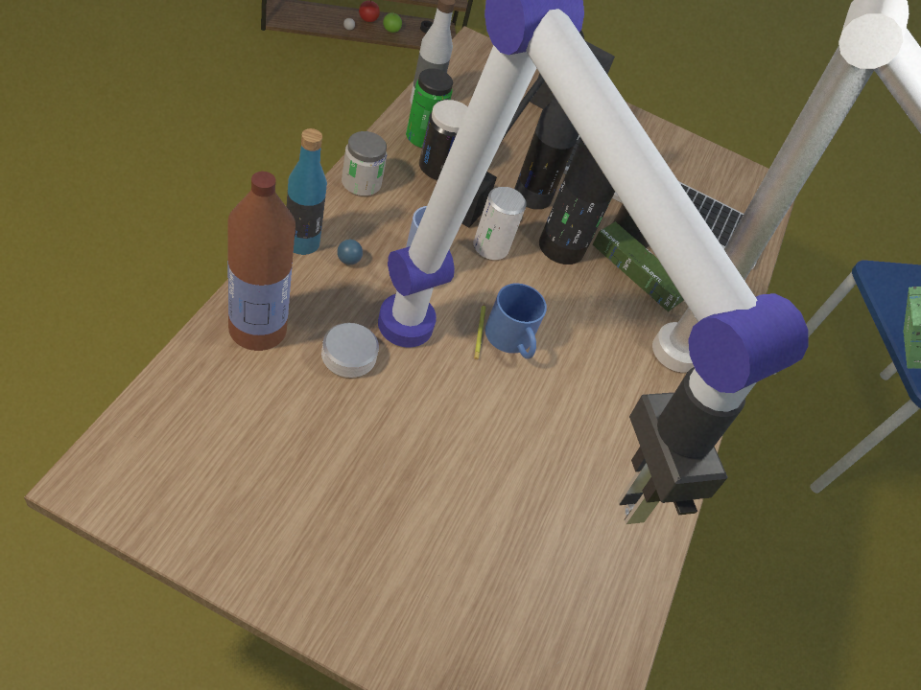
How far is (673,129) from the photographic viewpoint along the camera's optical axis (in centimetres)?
185.6

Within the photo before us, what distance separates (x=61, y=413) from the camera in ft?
6.347

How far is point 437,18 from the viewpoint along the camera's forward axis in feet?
5.141

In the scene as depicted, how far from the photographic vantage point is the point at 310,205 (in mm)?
1333

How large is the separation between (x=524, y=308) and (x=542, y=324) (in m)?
0.052

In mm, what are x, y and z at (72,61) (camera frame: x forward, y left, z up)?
(2629, 1200, 877)

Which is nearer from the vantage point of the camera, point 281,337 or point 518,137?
point 281,337

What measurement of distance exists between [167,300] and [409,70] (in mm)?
1287

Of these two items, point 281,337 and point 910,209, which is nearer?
point 281,337

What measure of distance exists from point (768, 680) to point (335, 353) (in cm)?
132.0

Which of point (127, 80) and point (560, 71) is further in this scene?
point (127, 80)

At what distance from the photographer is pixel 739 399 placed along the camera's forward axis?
2.541 ft

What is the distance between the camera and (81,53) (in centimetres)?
266.1

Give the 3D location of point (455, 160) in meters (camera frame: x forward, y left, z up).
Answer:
(1.037, 0.006, 0.225)

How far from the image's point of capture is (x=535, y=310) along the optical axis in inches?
54.90

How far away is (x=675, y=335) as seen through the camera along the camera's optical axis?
55.84 inches

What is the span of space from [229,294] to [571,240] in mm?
601
